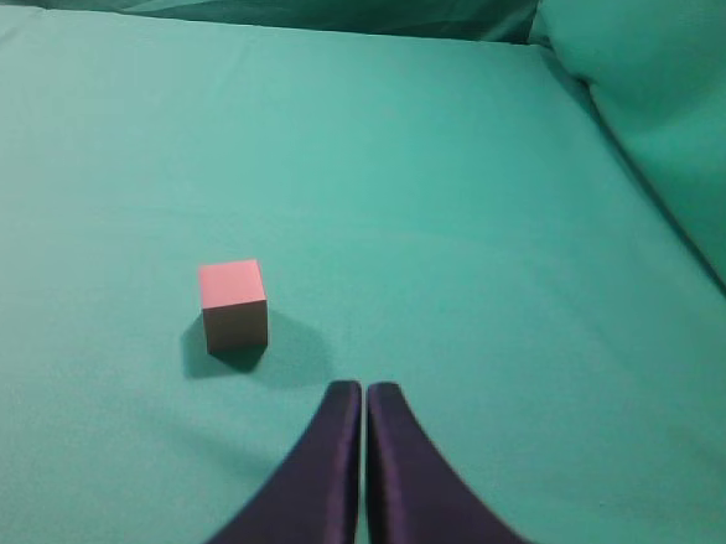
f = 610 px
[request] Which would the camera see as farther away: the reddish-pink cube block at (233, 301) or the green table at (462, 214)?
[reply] The green table.
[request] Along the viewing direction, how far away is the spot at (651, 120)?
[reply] Roughly 16.8 in.
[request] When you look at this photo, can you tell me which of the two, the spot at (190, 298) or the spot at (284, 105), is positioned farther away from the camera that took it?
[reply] The spot at (284, 105).
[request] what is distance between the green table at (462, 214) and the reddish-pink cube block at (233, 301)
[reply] Roughly 7.1 in.
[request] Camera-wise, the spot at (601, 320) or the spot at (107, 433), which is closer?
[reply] The spot at (107, 433).
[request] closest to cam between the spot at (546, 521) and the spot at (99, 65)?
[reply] The spot at (546, 521).
